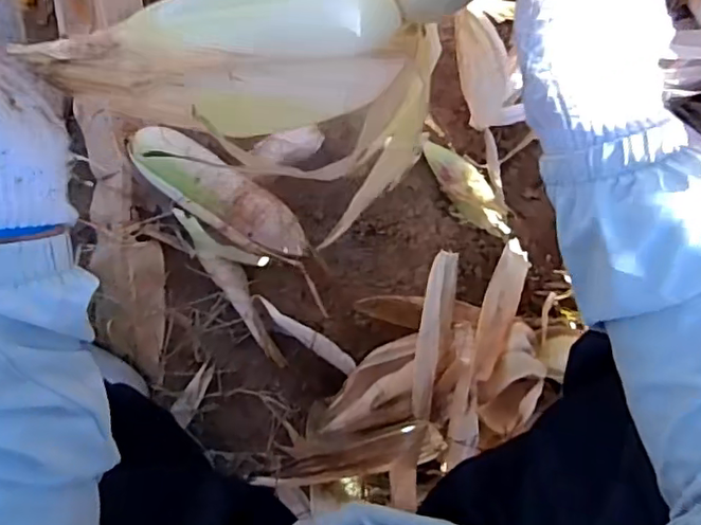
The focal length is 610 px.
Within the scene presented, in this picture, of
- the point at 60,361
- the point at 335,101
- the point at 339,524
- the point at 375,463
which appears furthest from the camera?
the point at 375,463

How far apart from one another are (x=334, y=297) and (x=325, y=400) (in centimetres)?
12.6

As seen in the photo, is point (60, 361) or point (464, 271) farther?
point (464, 271)

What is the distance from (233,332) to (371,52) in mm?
442

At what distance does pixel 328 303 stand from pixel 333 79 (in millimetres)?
388

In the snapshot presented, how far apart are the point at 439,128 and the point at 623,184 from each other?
19.63 inches

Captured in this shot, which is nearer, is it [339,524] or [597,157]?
[597,157]

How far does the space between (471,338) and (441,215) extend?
17.3cm

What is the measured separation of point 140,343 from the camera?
2.447ft

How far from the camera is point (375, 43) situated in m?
0.400

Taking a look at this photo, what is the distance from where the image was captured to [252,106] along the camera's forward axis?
0.396 m

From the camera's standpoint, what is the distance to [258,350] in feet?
2.462

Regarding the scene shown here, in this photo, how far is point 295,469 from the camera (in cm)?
72.8

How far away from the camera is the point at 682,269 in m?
0.282

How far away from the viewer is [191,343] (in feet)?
2.455

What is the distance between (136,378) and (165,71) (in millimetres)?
512

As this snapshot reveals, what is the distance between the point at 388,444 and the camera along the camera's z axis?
71.4 centimetres

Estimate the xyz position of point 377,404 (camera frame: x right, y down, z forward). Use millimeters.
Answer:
(31, 166, 705)

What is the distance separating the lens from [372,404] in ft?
2.317

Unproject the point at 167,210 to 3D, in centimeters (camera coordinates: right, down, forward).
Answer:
(-22.6, -6.5, 75.0)

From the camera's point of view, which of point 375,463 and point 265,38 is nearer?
point 265,38

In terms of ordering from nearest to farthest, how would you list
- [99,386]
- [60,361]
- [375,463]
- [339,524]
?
[60,361] < [99,386] < [339,524] < [375,463]

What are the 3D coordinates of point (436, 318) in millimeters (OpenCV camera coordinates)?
(97, 63, 682)
